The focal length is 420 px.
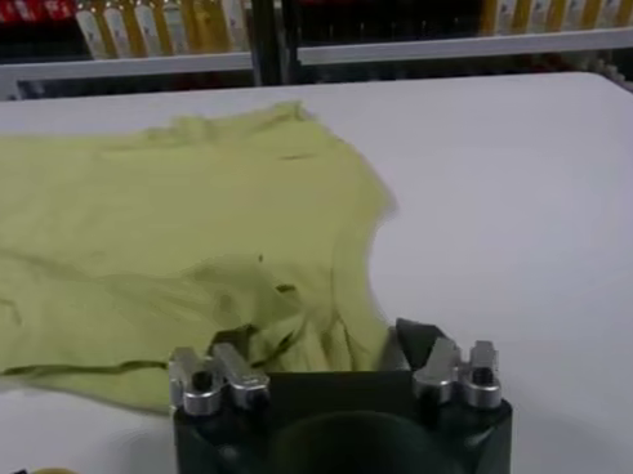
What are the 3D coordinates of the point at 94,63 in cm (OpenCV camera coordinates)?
(-55.4, -43.3, 105.1)

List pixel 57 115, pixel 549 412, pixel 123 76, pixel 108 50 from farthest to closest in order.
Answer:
pixel 123 76 → pixel 108 50 → pixel 57 115 → pixel 549 412

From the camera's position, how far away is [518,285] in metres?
0.25

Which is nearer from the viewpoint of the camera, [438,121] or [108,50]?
[438,121]

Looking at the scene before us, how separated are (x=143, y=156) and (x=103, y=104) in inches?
7.91

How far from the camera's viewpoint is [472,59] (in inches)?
44.26

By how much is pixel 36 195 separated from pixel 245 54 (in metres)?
0.76

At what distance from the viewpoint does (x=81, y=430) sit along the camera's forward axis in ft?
0.64

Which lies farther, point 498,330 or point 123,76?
point 123,76

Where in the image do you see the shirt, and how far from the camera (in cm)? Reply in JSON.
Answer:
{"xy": [132, 219], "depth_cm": 33.3}

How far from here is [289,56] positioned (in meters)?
0.96

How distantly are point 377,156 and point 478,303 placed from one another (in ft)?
0.64

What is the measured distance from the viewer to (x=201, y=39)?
103.4 centimetres

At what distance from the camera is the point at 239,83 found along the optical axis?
4.047ft

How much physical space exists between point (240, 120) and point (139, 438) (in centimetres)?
36.8

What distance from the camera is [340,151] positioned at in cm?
39.9

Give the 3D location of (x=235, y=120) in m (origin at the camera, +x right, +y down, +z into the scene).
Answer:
(-0.093, -0.134, 0.484)

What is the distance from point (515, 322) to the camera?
229mm
